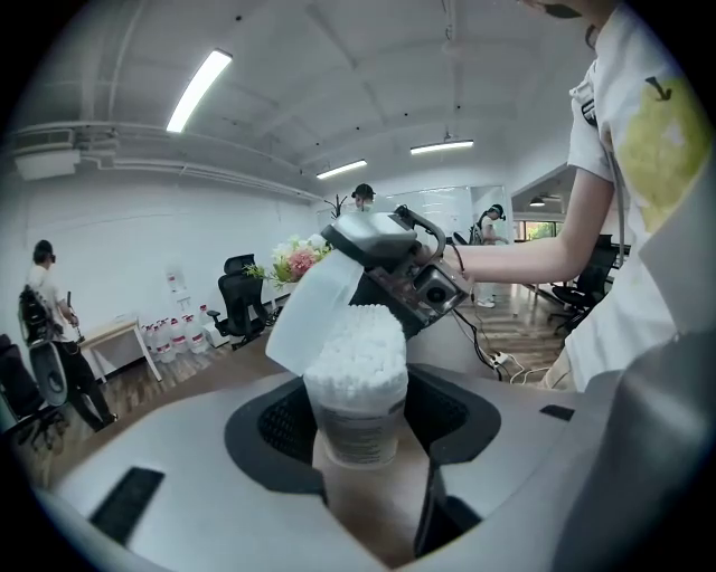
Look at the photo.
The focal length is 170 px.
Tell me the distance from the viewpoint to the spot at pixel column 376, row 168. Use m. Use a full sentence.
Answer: The distance from the camera to the spot at pixel column 376, row 168 is 3.99 m.
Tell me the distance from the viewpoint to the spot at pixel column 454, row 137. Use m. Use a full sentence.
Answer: The distance from the camera to the spot at pixel column 454, row 137 is 2.85 m.
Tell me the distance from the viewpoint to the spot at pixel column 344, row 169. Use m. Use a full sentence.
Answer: The distance from the camera to the spot at pixel column 344, row 169 is 3.18 m.
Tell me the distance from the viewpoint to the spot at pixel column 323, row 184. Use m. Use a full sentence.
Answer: The distance from the camera to the spot at pixel column 323, row 184 is 4.59 m.
